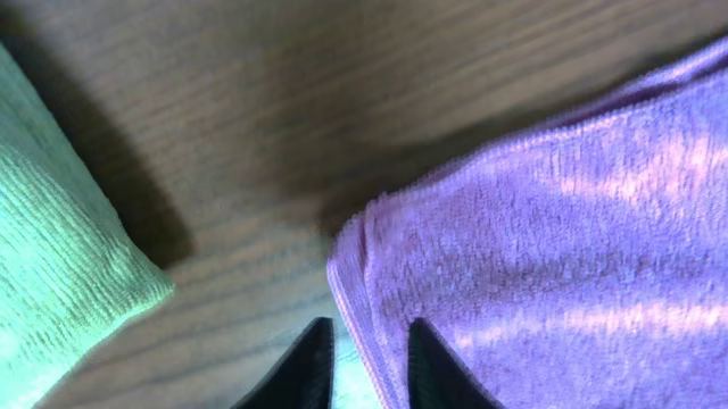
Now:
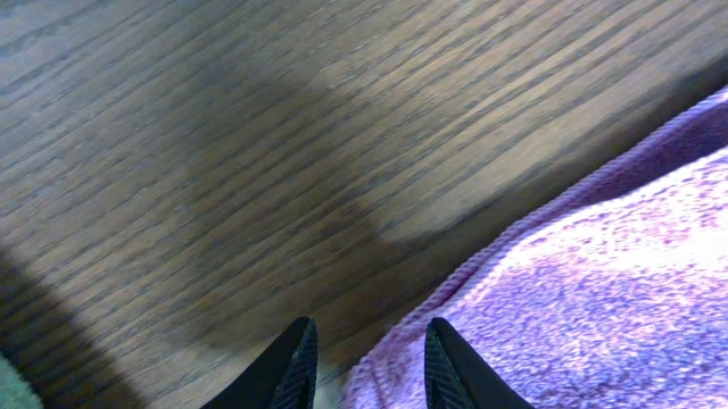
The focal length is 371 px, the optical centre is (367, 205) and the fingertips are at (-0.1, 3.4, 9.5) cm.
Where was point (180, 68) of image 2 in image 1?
out of view
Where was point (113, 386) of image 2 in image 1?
[168, 215]
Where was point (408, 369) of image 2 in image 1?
[388, 234]
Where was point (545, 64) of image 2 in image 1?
[541, 25]
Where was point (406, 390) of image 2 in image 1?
[383, 248]
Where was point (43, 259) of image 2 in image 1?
[126, 113]
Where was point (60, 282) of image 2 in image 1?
[138, 132]
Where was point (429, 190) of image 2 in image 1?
[427, 111]
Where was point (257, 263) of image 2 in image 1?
[288, 143]
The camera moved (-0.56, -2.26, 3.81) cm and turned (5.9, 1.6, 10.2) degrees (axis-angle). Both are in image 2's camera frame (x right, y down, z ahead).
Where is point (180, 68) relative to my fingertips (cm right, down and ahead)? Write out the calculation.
Same point in image 1: out of view, so can't triangulate
Depth by eye ≈ 12.6 cm
Right of the camera = (x - centre x) · depth / focal length = (180 - 367) · 12.6 / 371 = -6.4 cm
Down from the camera = (y - centre y) · depth / focal length = (68 - 205) · 12.6 / 371 = -4.7 cm
From the fingertips = (right, down, depth) - fingertips = (-6.4, -4.7, 12.6) - (-0.1, 3.4, 9.5) = (-6.3, -8.1, 3.1) cm
Would the fingertips close on that exact spot? no
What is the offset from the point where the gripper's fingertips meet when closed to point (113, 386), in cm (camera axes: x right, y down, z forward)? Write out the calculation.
Same point in image 1: (168, 215)
Lens distortion: small
Corrected for the turn = (168, 215) rotated by (-5.9, -1.6, -10.2) degrees = (160, 291)
Disparity in y = 291 - 386 = -95 px
Pixels from centre = 291 - 205 = 86 px
Depth = (focal length · move down - pixels from centre · move ahead) / disparity = (371 · (-2.26) - 86 · 3.81) / (-95) = (-838.46 - 327.66) / (-95) = -1166.12 / (-95) = 12.3 cm
Right of the camera = (x - centre x) · depth / focal length = (113 - 367) · 12.3 / 371 = -8.4 cm
Down from the camera = (y - centre y) · depth / focal length = (386 - 205) · 12.3 / 371 = 6.0 cm
From the fingertips = (right, down, depth) - fingertips = (-8.4, 6.0, 12.3) - (-0.1, 3.4, 9.5) = (-8.3, 2.6, 2.8) cm
Would the fingertips close on that exact spot? no
